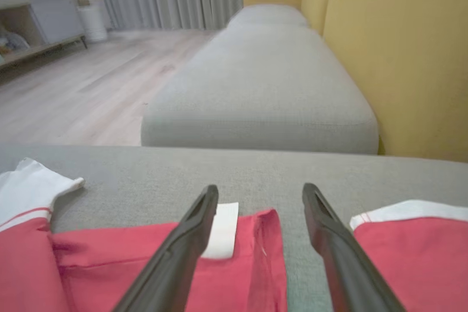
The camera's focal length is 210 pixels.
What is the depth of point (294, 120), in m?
0.45
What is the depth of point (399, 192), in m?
0.25
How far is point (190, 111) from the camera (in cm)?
46.4
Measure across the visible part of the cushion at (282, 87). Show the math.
Physical size ≈ 49.1 cm
Opposite edges: (167, 84), (359, 90)
Size in the image = √((359 - 167)² + (90 - 84)²) = 192 px
